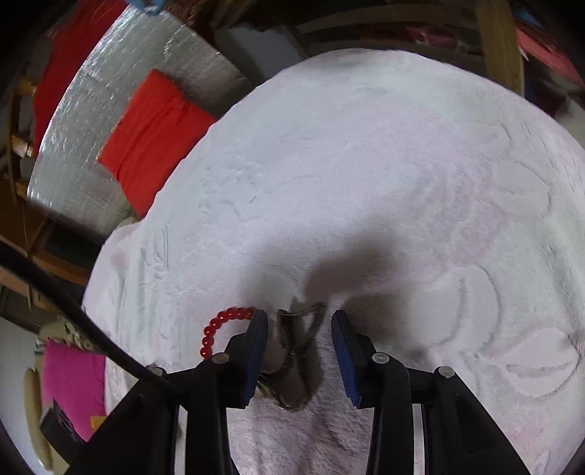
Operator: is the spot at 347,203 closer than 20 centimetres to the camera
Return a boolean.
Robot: True
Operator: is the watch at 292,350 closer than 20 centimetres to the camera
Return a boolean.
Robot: True
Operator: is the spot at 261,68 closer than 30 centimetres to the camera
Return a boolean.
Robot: False
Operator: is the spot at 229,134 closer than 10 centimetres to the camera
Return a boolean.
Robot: False
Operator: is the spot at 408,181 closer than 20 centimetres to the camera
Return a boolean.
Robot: True
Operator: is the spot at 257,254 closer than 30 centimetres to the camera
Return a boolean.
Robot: True
